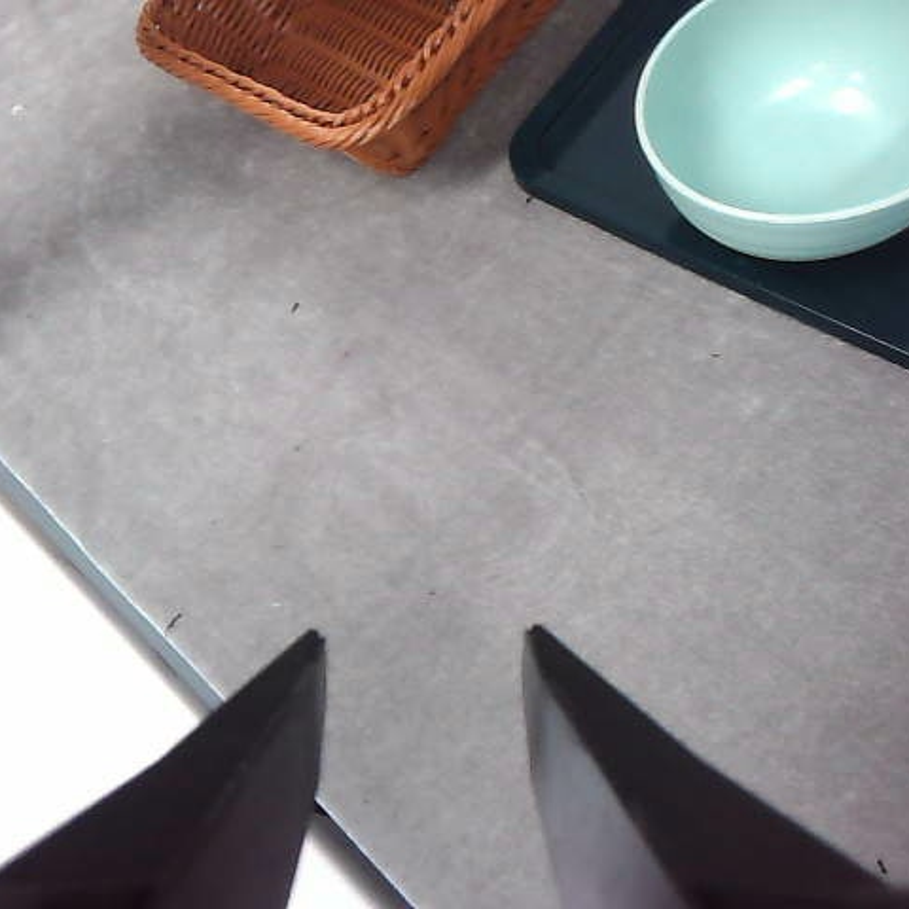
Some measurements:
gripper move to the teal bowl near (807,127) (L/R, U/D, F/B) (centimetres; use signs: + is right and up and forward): [+15.8, +6.9, +27.2]
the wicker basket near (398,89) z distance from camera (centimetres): 36.0
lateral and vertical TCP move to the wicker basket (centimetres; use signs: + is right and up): [-0.9, +8.4]
